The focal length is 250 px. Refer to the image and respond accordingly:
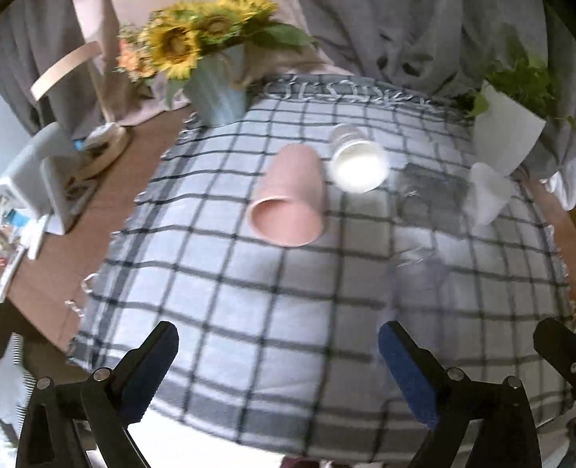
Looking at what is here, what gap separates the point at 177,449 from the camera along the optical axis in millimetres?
145

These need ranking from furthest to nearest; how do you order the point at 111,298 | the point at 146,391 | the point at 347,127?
1. the point at 347,127
2. the point at 111,298
3. the point at 146,391

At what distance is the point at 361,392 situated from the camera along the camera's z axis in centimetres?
17.4

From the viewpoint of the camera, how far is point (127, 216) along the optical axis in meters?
0.33

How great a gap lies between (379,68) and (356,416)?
59.7 cm

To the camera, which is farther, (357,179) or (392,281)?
(357,179)

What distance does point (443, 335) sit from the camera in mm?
194

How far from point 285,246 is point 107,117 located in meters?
0.64

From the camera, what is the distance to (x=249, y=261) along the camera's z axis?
262 mm

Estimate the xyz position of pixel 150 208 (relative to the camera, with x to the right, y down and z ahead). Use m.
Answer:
(-0.206, -0.042, 0.325)

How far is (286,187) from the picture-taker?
22.7 centimetres

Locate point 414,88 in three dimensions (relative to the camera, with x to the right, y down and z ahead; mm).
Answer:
(288, -336, 429)

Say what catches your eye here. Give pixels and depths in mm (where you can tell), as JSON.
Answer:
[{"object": "clear square glass", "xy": [430, 199]}, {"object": "white-rimmed cup", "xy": [359, 165], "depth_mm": 282}, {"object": "pink cup", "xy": [287, 199], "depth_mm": 217}, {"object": "sunflower vase", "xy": [218, 91], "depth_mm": 376}]

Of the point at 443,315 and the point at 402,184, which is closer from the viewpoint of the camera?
the point at 443,315

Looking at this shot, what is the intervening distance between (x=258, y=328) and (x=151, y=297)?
13.3 centimetres

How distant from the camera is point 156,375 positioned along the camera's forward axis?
7.4 centimetres

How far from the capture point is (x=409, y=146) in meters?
0.37

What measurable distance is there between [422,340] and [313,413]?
0.12 m
